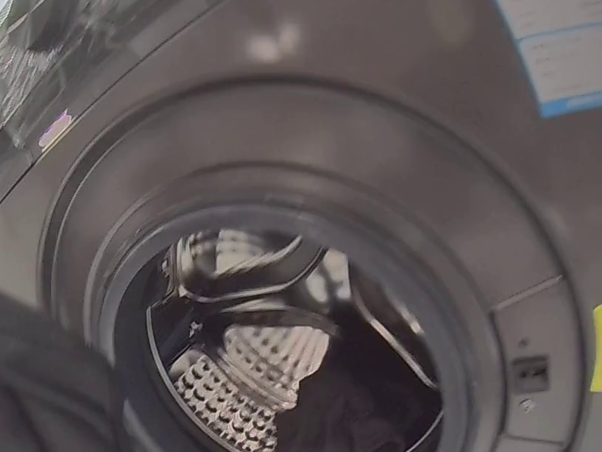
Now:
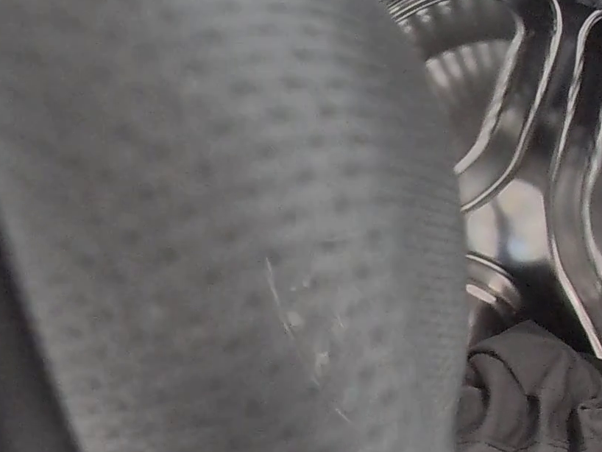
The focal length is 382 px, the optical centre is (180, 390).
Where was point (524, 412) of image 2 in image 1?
[320, 426]
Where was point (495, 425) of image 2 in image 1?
[304, 435]
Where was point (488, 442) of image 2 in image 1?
[300, 445]
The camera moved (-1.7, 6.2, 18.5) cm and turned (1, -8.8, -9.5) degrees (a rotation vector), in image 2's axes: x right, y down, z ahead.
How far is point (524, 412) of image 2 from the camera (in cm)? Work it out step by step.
Same point in image 1: (320, 426)
Lens distortion: too large to triangulate
Estimated depth ≈ 19.5 cm
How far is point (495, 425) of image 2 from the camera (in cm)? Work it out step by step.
Same point in image 1: (304, 435)
Lens distortion: too large to triangulate
Estimated depth ≈ 20.8 cm
